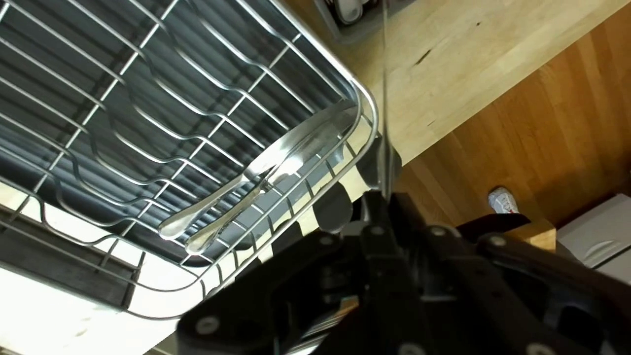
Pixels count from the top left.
Would you say the spot at (x=542, y=266) or the spot at (x=195, y=169) is farther from the camera? Answer in a sentence.
Looking at the spot at (x=542, y=266) and the spot at (x=195, y=169), the one further back is the spot at (x=195, y=169).

Checking: how far is the spot at (x=240, y=189) from my camera right now? No need to be exact. Answer in a sentence.
Seen from the camera, the spot at (x=240, y=189) lies at a depth of 38 cm.

Which is closer: the spot at (x=13, y=141), the spot at (x=500, y=140)? Answer in a sentence.
Weighing the spot at (x=13, y=141) against the spot at (x=500, y=140) for camera distance, the nearer is the spot at (x=13, y=141).

Tell me if the spot at (x=327, y=55) is farther away than the spot at (x=414, y=149). Write 1 for yes and 0 for no.
0

Please give distance of the spot at (x=195, y=169) from the spot at (x=240, y=189). No need to be exact. Answer in a sentence.
The distance of the spot at (x=195, y=169) from the spot at (x=240, y=189) is about 5 cm.

distance from the spot at (x=13, y=141) to the spot at (x=414, y=149)? No need to be exact. Answer in a sentence.
distance from the spot at (x=13, y=141) to the spot at (x=414, y=149) is roughly 42 cm

